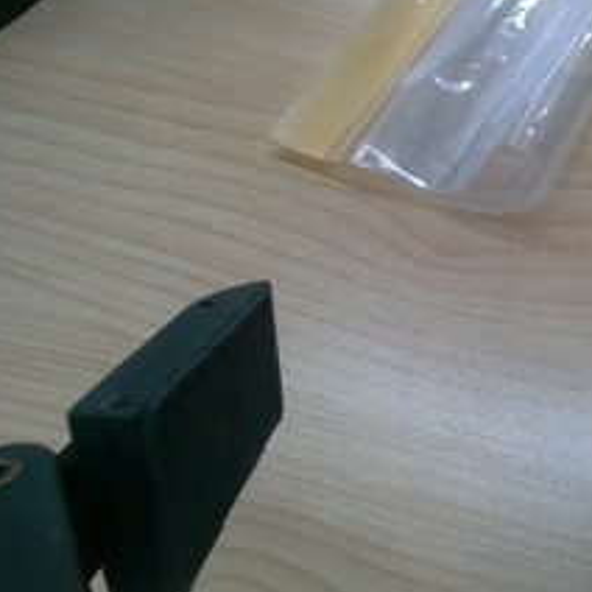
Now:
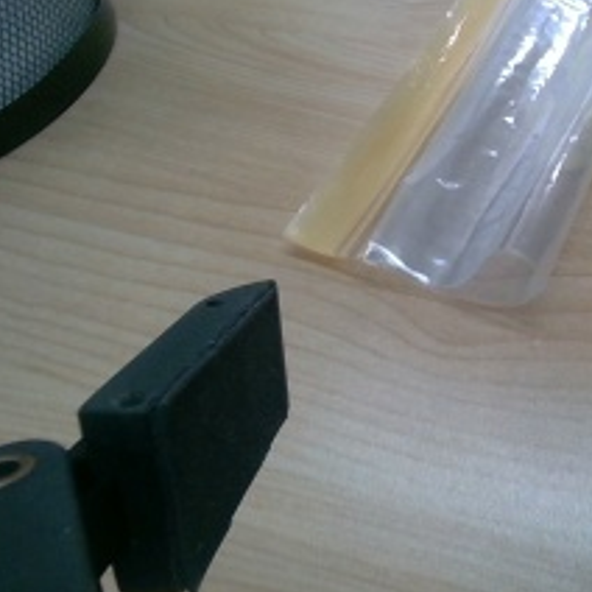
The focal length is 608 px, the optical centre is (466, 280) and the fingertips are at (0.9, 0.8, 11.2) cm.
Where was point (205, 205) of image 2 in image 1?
[186, 105]
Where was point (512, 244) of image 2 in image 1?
[515, 151]
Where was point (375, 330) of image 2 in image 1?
[367, 239]
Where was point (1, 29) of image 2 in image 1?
out of view
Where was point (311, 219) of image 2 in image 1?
[300, 121]
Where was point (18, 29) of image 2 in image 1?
out of view
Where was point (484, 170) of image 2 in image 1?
[488, 74]
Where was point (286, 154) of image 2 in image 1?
[275, 54]
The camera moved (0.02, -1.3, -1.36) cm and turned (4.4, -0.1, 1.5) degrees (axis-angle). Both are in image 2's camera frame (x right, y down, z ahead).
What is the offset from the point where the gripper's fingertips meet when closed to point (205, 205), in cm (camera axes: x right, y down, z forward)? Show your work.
Match in image 1: (186, 105)
Lens distortion: small
Without the rotation = (186, 105) rotated by (-4.4, 0.1, -1.5) degrees = (189, 162)
Shift in y = 162 − 205 = -43 px
Pixels from centre = 162 − 280 = -118 px
Depth = (focal length × move down − pixels from centre × move ahead) / shift = (608 × (-1.3) − (-118) × (-1.36)) / (-43) = (-790.4 − 160.48) / (-43) = -950.88 / (-43) = 22.1 cm
Right of the camera = (x − centre x) × depth / focal length = (205 − 466) × 22.1 / 608 = -9.5 cm
Down from the camera = (y − centre y) × depth / focal length = (205 − 280) × 22.1 / 608 = -2.7 cm
Offset = (right, down, depth) − fingertips = (-9.5, -2.7, 22.1) − (0.9, 0.8, 11.2) = (-10.4, -3.5, 10.9) cm
Between the fingers? no
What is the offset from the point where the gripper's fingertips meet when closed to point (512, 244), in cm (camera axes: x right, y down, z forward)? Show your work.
Match in image 1: (515, 151)
Lens distortion: small
Without the rotation = (515, 151) rotated by (-4.4, 0.1, -1.5) degrees = (513, 198)
Shift in y = 198 − 244 = -46 px
Pixels from centre = 198 − 280 = -82 px
Depth = (focal length × move down − pixels from centre × move ahead) / shift = (608 × (-1.3) − (-82) × (-1.36)) / (-46) = (-790.4 − 111.52) / (-46) = -901.92 / (-46) = 19.6 cm
Right of the camera = (x − centre x) × depth / focal length = (512 − 466) × 19.6 / 608 = 1.5 cm
Down from the camera = (y − centre y) × depth / focal length = (244 − 280) × 19.6 / 608 = -1.2 cm
Offset = (right, down, depth) − fingertips = (1.5, -1.2, 19.6) − (0.9, 0.8, 11.2) = (0.6, -2.0, 8.4) cm
Between the fingers? no
